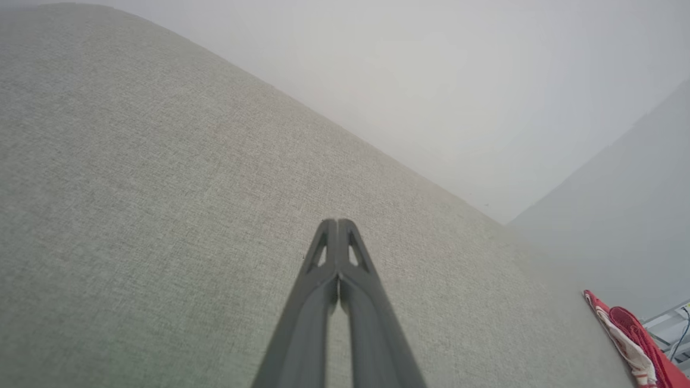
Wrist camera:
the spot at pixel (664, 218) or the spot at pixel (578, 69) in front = the spot at pixel (578, 69)
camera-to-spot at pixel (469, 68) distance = 57.7cm
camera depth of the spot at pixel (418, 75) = 59.2cm
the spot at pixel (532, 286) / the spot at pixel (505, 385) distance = 19.7cm
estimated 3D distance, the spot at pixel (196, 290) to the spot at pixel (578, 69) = 75.6cm
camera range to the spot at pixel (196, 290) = 17.1cm
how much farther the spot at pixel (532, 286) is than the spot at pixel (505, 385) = 15.2cm
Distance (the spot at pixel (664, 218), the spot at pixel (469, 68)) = 77.6cm
